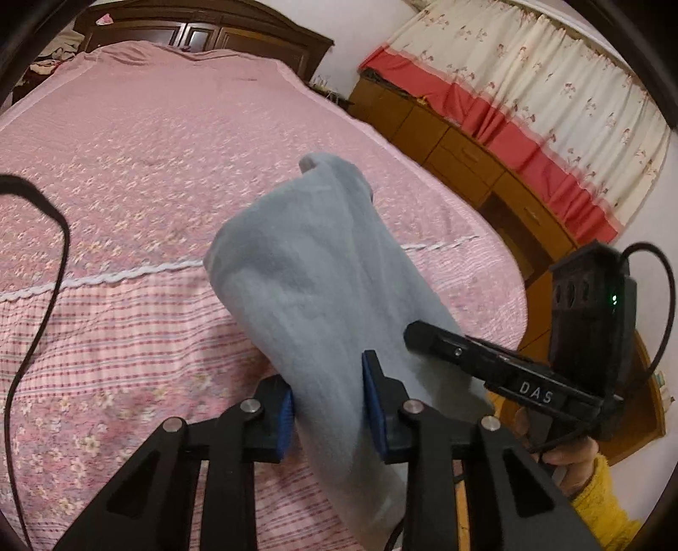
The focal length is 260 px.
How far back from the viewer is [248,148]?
1.071ft

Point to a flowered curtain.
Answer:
(529, 71)

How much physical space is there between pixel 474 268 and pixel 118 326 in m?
0.481

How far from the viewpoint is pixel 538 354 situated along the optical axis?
1122 millimetres

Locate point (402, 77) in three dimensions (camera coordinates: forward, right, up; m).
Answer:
(1.586, 0.619, 1.801)

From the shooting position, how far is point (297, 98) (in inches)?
32.28

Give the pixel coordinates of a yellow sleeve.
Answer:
[601, 509]

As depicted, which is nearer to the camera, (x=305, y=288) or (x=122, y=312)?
(x=305, y=288)

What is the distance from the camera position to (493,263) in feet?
1.579

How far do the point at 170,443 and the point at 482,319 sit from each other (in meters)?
0.369

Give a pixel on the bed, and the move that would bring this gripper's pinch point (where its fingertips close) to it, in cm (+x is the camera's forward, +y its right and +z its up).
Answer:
[148, 169], offset (8.0, -19.8, 16.7)

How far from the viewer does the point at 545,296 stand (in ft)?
3.720

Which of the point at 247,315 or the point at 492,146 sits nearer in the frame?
the point at 247,315

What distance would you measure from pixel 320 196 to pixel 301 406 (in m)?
0.101

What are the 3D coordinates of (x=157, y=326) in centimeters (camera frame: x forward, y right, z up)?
(13.4, -10.6, -2.3)

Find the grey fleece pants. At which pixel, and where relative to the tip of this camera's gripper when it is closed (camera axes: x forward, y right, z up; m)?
(313, 271), offset (-0.023, -0.006, 0.042)

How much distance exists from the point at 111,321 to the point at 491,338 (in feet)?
1.343

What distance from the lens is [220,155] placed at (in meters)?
0.284

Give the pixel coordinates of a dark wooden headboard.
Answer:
(203, 30)

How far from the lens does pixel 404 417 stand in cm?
7.3

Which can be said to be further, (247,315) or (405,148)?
(405,148)

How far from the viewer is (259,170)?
0.979 ft
